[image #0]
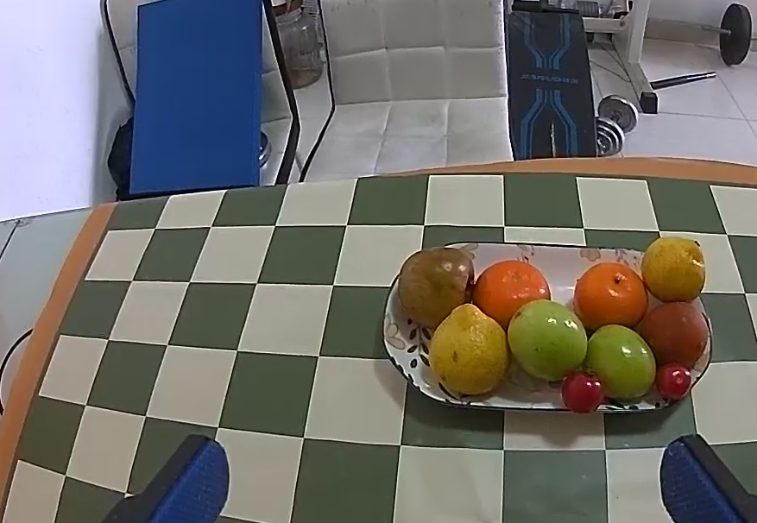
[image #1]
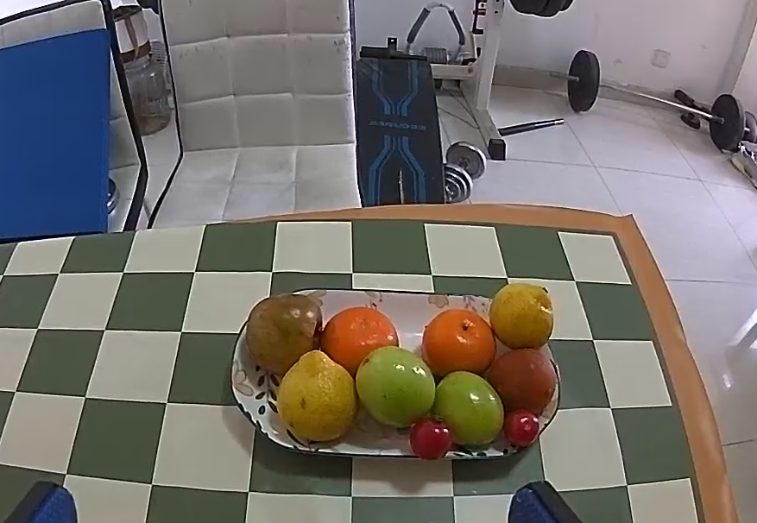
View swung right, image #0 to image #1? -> yes
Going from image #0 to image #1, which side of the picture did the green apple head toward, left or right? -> left
